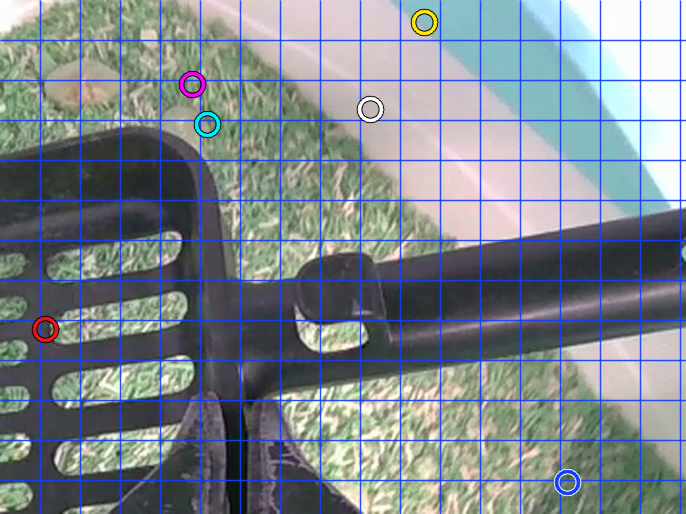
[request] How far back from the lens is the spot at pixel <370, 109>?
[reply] Approx. 34.7 centimeters.
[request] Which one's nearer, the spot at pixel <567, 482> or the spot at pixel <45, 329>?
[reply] The spot at pixel <45, 329>.
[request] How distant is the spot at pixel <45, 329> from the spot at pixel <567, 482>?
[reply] Approx. 23.9 centimeters.
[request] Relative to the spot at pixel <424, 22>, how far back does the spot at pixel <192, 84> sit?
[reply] Approx. 6.7 centimeters.
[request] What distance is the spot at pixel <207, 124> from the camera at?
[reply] Approx. 34.0 centimeters.
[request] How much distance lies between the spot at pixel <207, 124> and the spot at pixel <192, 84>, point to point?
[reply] Approx. 2.5 centimeters.
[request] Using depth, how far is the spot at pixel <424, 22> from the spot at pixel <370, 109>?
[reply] Approx. 6.7 centimeters.
